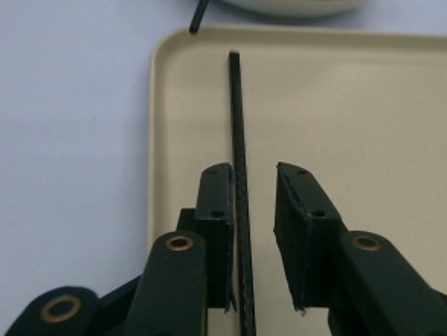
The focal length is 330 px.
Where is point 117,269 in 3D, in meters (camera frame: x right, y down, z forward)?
(-0.040, 0.038, 0.124)

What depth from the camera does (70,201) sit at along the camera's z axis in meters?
0.138

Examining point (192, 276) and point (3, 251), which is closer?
point (192, 276)

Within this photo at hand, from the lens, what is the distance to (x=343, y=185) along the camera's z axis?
0.158 meters

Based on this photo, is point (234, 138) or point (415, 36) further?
point (415, 36)

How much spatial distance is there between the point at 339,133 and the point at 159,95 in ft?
0.318

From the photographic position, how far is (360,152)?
0.172m

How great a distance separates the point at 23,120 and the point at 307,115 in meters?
0.145

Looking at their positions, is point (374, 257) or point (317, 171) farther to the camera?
point (317, 171)

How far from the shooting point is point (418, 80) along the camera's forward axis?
214 mm

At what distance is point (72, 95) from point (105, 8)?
0.086m

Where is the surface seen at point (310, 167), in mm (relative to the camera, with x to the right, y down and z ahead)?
(42, 0, 162)

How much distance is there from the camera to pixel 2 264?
120 millimetres

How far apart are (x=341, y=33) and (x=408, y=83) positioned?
0.053 metres

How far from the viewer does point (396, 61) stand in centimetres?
22.2

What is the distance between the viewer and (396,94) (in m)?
0.203

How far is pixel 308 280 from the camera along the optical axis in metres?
0.073
